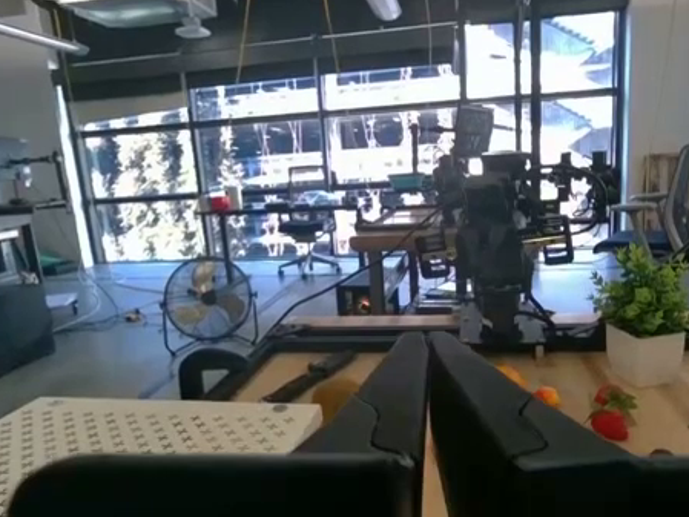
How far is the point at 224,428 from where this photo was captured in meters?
0.30

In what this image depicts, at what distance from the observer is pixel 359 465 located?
34 millimetres

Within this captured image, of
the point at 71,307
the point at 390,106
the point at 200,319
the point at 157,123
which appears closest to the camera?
the point at 200,319

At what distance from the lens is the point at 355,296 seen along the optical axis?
268.4cm

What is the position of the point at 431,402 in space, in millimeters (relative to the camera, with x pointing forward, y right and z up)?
(89, 16, -26)

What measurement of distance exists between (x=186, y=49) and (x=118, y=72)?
0.73m

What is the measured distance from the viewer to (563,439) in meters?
0.06

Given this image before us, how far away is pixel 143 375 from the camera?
308.6cm

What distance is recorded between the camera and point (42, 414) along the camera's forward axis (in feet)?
1.13

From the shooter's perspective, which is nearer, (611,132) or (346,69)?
(611,132)

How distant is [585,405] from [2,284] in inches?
156.56

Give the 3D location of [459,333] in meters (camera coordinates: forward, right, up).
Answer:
(0.788, 0.187, -0.121)

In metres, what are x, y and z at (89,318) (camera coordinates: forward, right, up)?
(4.076, -1.995, -0.475)

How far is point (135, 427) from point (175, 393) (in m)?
2.69

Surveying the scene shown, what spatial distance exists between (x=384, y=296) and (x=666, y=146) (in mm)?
3283

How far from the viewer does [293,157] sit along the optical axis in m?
4.85

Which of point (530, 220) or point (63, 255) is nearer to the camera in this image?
point (530, 220)

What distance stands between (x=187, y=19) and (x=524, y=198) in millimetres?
4828

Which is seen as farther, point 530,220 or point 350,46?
point 350,46

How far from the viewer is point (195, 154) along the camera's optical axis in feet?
16.49

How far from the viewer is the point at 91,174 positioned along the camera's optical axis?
5264mm

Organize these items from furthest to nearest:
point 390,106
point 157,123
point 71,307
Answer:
1. point 157,123
2. point 390,106
3. point 71,307

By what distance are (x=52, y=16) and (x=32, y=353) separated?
3.32 metres
